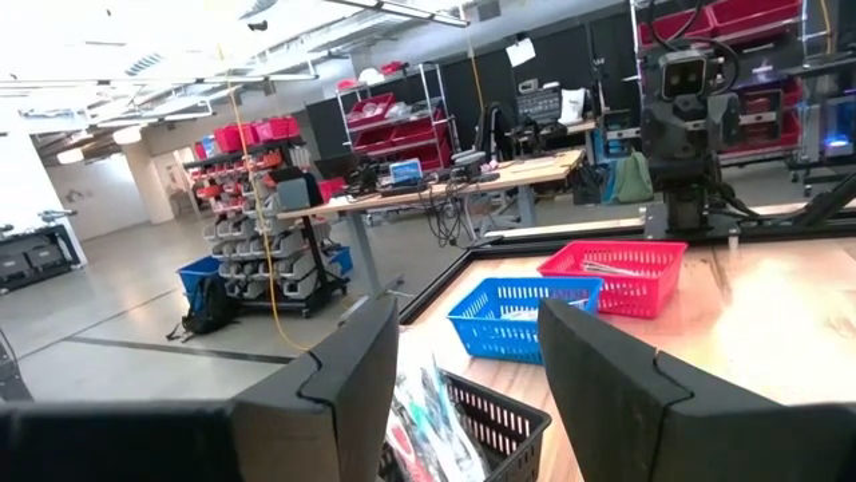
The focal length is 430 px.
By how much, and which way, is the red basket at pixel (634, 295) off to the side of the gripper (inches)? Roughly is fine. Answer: 9 in right
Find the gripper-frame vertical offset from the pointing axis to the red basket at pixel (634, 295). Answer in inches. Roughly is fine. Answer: 6 in down
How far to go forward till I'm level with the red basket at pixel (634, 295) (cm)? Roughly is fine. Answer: 34 cm
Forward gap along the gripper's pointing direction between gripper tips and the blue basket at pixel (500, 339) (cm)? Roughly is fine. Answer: 31 cm
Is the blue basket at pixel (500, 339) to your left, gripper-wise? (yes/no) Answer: no
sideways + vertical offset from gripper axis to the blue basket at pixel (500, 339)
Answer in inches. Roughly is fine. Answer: 2 in right; 8 in down
